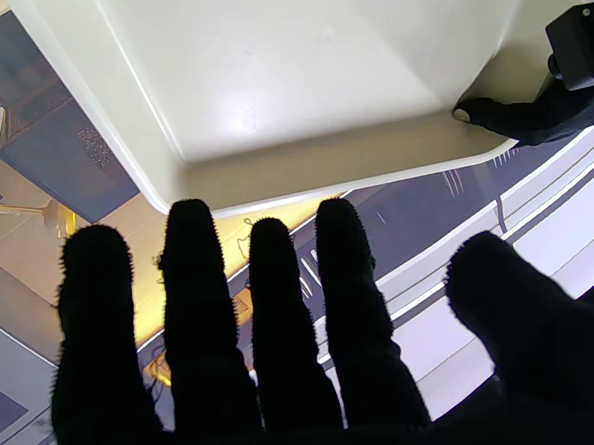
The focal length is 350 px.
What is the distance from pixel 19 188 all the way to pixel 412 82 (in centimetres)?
49.2

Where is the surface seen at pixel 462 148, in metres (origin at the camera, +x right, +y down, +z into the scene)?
(0.154, -0.069, 0.325)

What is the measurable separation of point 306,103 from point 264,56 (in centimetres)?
5.6

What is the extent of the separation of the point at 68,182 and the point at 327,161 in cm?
36.1

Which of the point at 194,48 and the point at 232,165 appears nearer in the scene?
the point at 194,48

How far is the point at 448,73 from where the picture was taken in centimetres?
31.6

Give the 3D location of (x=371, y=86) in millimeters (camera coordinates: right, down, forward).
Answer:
(67, -121, 312)

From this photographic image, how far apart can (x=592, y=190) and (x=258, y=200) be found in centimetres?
84.4

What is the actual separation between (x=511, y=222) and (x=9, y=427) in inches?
38.56

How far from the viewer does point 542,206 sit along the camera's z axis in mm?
748

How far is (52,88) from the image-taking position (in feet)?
1.43

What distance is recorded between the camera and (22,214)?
460 mm

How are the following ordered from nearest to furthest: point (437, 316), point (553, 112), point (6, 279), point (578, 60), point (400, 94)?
point (578, 60) → point (553, 112) → point (400, 94) → point (6, 279) → point (437, 316)

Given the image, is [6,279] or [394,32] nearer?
[394,32]

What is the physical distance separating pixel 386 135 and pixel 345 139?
1.53 inches

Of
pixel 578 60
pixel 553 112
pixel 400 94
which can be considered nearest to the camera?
pixel 578 60

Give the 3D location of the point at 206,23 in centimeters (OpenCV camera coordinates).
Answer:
(-6.7, -14.7, 25.7)

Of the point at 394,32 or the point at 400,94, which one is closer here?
the point at 394,32

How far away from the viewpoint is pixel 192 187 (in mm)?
336

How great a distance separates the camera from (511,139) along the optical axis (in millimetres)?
312

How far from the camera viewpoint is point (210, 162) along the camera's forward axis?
0.35m

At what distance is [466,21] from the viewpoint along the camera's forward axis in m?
0.29

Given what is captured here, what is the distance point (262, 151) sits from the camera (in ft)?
1.13
